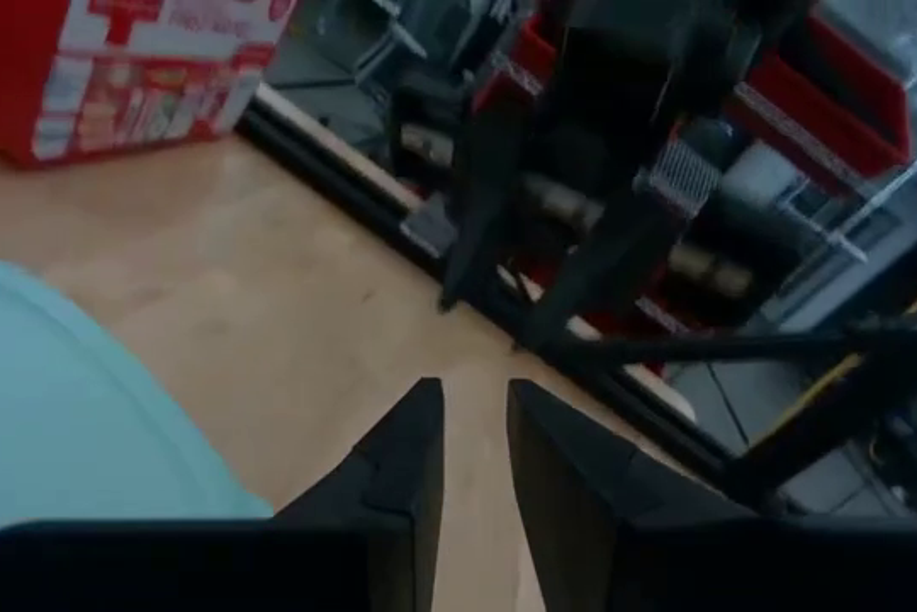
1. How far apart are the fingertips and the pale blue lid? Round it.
12 cm
